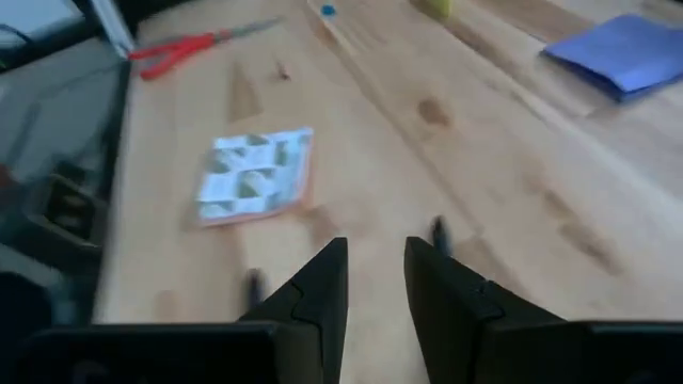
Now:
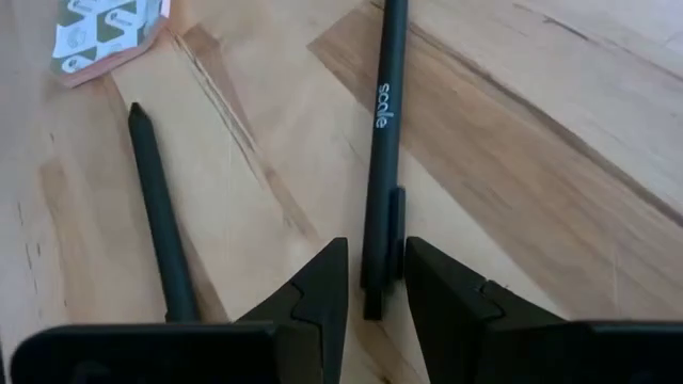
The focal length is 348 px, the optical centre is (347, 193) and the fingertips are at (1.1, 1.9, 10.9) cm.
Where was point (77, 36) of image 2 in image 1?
[218, 187]
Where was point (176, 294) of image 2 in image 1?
out of view
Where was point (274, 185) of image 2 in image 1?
out of view
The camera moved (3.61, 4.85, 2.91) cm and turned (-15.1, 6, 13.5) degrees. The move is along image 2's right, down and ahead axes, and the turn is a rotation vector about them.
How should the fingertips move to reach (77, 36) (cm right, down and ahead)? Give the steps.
Match in image 1: (218, 187)
Lens distortion: small
Without the rotation = (218, 187) rotated by (15.1, -6, -13.5) degrees = (161, 129)
Shift in y = 129 - 36 = 93 px
Pixels from centre = 129 - 193 = -64 px
Depth = (focal length × move down - pixels from centre × move ahead) / shift = (348 × 4.85 - (-64) × 2.91) / 93 = (1687.8 - (-186.24)) / 93 = 1874.04 / 93 = 20.2 cm
Right of the camera ≈ -16.0 cm
Down from the camera ≈ -9.3 cm
From the fingertips = (right, down, depth) - fingertips = (-16.0, -9.3, 20.2) - (1.1, 1.9, 10.9) = (-17.1, -11.2, 9.3) cm
Between the fingers? no
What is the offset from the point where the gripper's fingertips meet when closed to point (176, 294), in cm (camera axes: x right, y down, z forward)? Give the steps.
Match in image 1: out of view, so can't triangulate
Depth ≈ 12.6 cm
Right of the camera = (x - centre x) × depth / focal length = (176 - 347) × 12.6 / 348 = -6.2 cm
Down from the camera = (y - centre y) × depth / focal length = (294 - 193) × 12.6 / 348 = 3.7 cm
From the fingertips = (right, down, depth) - fingertips = (-6.2, 3.7, 12.6) - (1.1, 1.9, 10.9) = (-7.3, 1.8, 1.7) cm
Between the fingers? no
